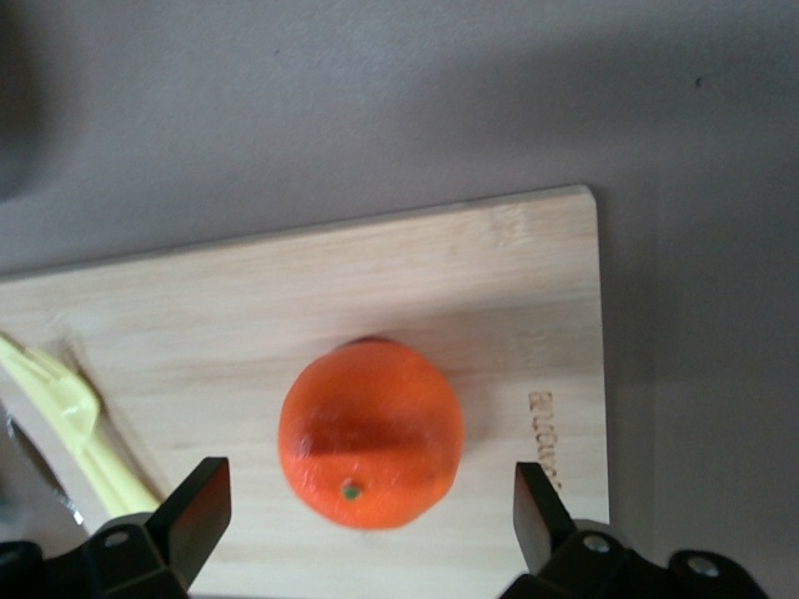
**Is the cutting board at (312, 325) to the right of the fingers? True or false?**
False.

**To narrow the gap to the cutting board at (312, 325), which vertical direction should the gripper move in the picture?**
Up.

**In camera terms, the target is the orange at (371, 433): what left/right, up/down and forward/back move should the cutting board at (312, 325) make to get there?**
Right: 2.9 cm, down: 3.7 cm and back: 4.3 cm.

